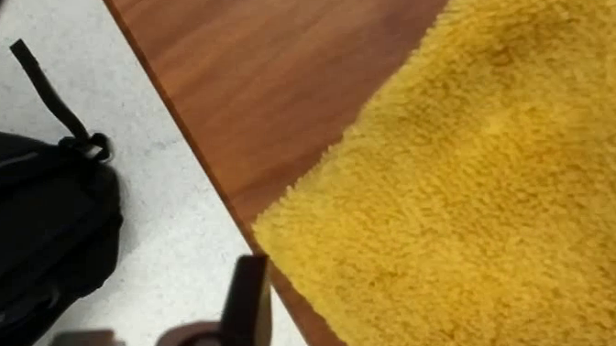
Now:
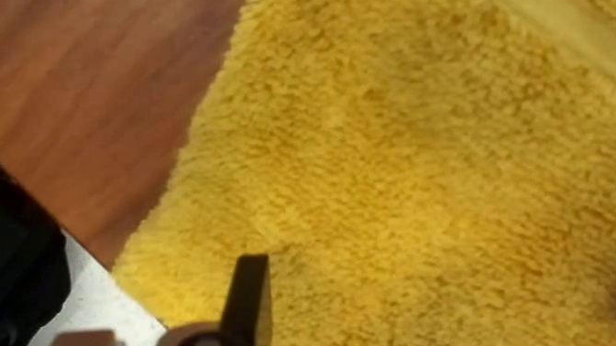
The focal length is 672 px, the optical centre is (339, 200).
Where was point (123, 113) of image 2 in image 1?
[295, 88]
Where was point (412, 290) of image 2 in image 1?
[527, 296]
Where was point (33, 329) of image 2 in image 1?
[73, 298]
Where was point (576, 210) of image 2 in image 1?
out of view
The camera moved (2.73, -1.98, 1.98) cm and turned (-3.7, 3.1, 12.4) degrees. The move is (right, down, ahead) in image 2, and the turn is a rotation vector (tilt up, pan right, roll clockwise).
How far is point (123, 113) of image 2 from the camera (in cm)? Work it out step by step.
Same point in image 1: (295, 88)
Lens distortion: small
With the camera's turn undone = (295, 88) rotated by (3.7, -3.1, -12.4) degrees = (230, 59)
Parallax in x = 230 - 123 = 107 px
Pixels from centre = 230 - 339 = -109 px
Depth = (focal length × move right - pixels from centre × move ahead) / parallax = (672 × 2.73 - (-109) × 1.98) / 107 = (1834.56 - (-215.82)) / 107 = 2050.38 / 107 = 19.2 cm
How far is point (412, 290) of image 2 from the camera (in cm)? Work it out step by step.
Same point in image 1: (527, 296)
Lens distortion: small
With the camera's turn undone = (527, 296) rotated by (3.7, -3.1, -12.4) degrees = (499, 214)
Parallax in x = 499 - 412 = 87 px
Pixels from centre = 499 - 339 = 160 px
Depth = (focal length × move right - pixels from centre × move ahead) / parallax = (672 × 2.73 - 160 × 1.98) / 87 = (1834.56 - 316.8) / 87 = 1517.76 / 87 = 17.4 cm
